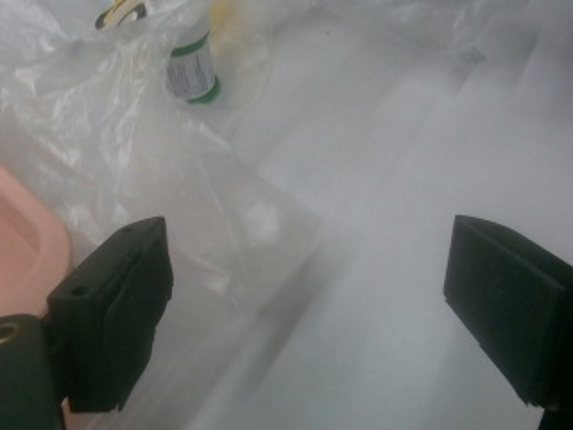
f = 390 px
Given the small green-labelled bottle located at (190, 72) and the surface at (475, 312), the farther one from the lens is the small green-labelled bottle located at (190, 72).
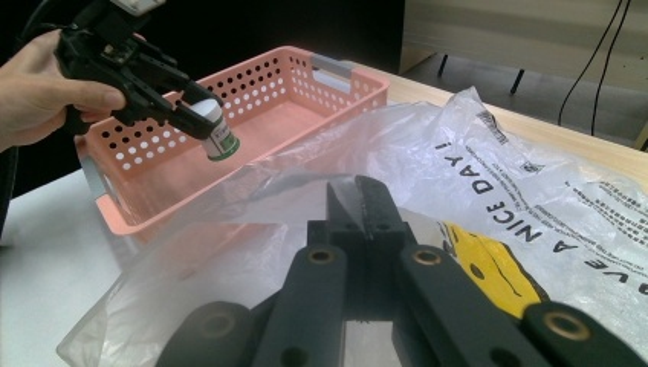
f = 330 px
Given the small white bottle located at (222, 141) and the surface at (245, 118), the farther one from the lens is the surface at (245, 118).
